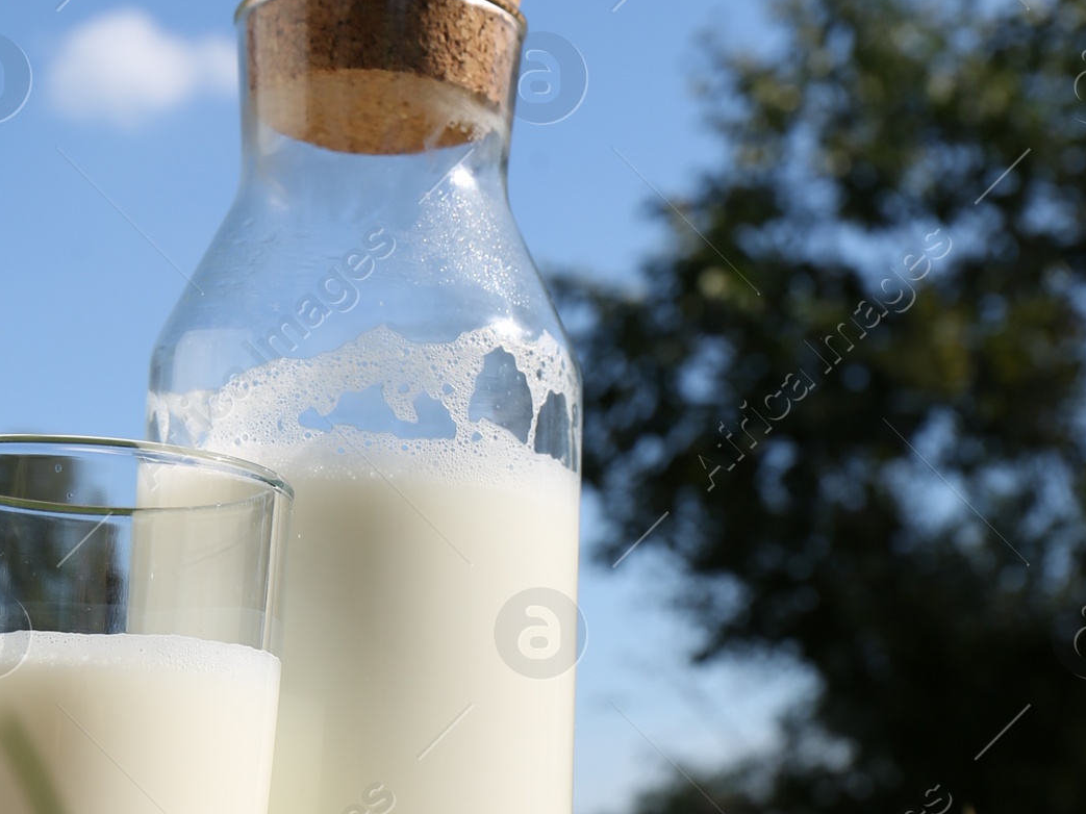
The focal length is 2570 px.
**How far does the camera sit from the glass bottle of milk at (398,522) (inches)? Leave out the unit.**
19.6

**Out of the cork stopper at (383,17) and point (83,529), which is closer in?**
point (83,529)

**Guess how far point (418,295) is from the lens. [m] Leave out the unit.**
0.516

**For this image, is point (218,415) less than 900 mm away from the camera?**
Yep.

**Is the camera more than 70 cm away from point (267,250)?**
Nope.

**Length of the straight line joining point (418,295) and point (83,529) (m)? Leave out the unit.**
0.106

